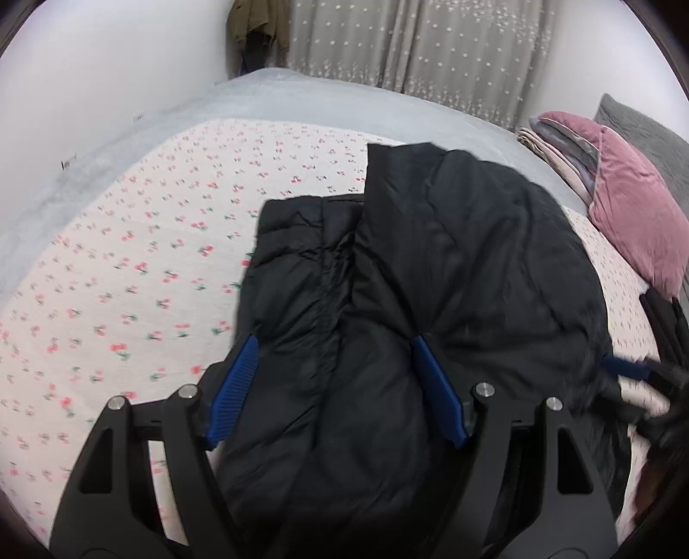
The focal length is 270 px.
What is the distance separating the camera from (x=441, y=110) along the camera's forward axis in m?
1.031

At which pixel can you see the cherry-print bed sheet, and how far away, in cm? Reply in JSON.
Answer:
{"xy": [128, 275], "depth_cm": 19.8}

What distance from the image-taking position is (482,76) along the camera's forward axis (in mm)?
1676

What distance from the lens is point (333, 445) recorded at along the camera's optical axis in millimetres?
99

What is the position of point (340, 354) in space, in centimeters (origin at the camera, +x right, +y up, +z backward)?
(0.3, -4.1, -12.5)

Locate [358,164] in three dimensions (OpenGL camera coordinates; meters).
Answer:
(0.038, 0.171, -0.399)

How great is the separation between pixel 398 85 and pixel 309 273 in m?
2.558

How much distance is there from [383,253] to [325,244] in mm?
34

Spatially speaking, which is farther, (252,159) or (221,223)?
(252,159)

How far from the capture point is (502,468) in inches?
1.53

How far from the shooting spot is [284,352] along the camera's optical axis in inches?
4.97

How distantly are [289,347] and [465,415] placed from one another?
9.0 centimetres

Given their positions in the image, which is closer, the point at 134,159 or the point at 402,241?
the point at 402,241

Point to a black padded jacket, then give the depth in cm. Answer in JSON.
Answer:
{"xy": [430, 267], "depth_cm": 13.5}

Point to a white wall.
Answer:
(86, 86)

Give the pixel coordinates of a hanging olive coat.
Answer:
(258, 13)

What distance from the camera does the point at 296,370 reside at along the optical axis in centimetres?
12.1

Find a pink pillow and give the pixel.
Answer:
(628, 214)

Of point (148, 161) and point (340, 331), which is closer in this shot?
point (340, 331)

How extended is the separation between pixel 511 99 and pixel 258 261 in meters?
2.903

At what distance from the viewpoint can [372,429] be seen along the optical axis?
0.326 feet

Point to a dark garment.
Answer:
(667, 326)

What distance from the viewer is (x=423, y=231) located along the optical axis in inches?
5.58
